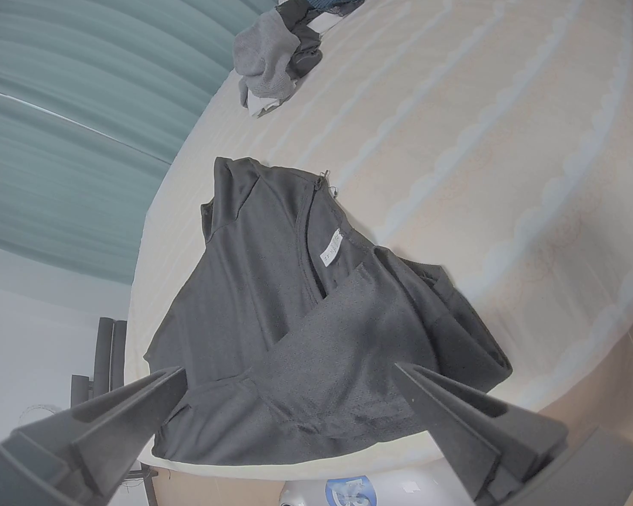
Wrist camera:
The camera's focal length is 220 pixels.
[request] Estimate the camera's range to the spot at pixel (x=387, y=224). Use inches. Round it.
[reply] Depth: 7 in.
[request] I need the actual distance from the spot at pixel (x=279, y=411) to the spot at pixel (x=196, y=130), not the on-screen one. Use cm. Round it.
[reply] Just about 124 cm.
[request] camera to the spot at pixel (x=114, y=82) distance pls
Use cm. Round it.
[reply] Its depth is about 80 cm.
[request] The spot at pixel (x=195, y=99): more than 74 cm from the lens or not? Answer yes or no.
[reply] yes
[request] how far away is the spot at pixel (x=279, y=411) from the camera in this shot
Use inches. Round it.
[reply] Maybe 6 in.
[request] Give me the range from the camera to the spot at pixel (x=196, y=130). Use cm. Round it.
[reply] The depth is 94 cm.
